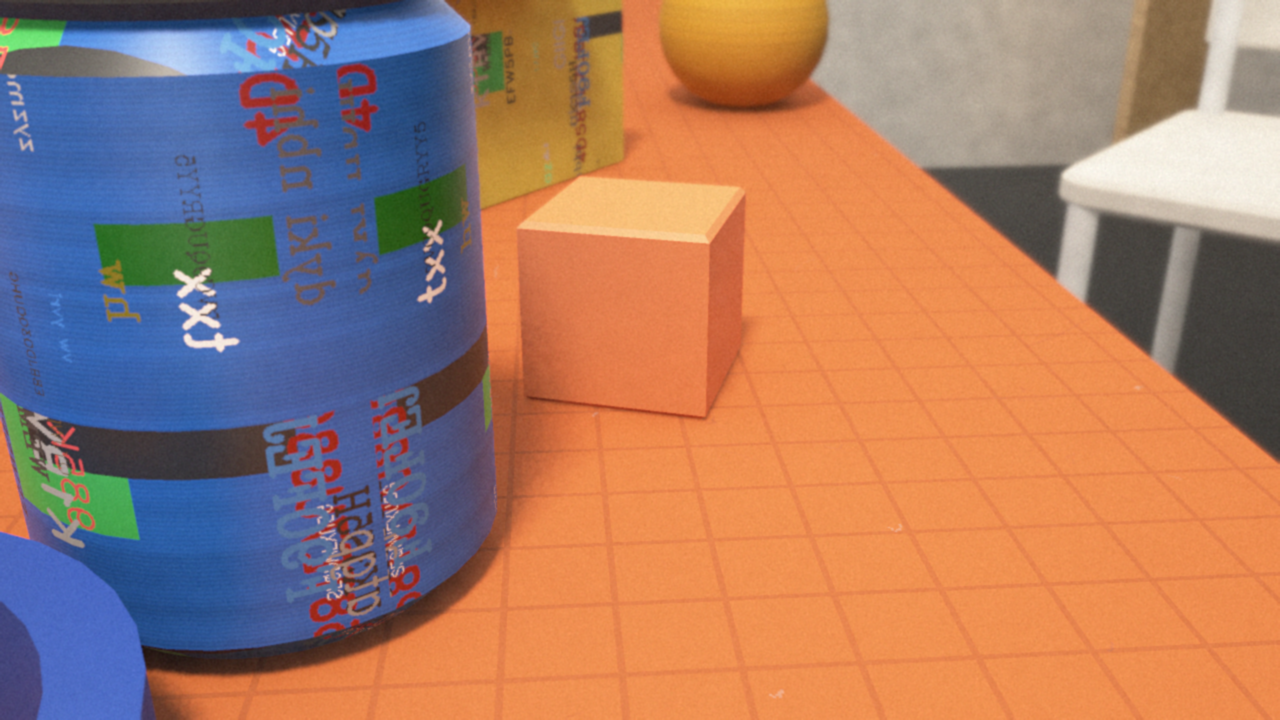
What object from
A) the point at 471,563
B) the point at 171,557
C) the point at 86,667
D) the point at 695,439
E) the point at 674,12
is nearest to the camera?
the point at 86,667

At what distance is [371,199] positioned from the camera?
0.448ft

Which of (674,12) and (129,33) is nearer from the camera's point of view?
(129,33)

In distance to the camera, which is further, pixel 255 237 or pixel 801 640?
pixel 801 640

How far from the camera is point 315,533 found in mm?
146

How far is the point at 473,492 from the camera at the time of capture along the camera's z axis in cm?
16.7

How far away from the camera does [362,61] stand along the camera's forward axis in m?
0.131

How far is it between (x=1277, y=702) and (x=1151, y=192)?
98.1 centimetres

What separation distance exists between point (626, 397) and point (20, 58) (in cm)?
12.6

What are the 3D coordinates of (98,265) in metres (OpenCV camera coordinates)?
(-0.060, -0.010, 0.129)

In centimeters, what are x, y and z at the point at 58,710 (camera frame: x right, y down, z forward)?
(-5.6, 3.4, 11.2)

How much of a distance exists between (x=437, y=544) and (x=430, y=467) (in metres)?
0.012

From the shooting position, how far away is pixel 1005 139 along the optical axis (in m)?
2.988

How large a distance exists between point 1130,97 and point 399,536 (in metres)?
2.672

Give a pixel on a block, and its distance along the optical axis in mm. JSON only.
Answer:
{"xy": [632, 294], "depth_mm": 216}

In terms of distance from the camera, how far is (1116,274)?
2.226 m

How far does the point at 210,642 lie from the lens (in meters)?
0.148

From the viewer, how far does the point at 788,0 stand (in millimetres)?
465
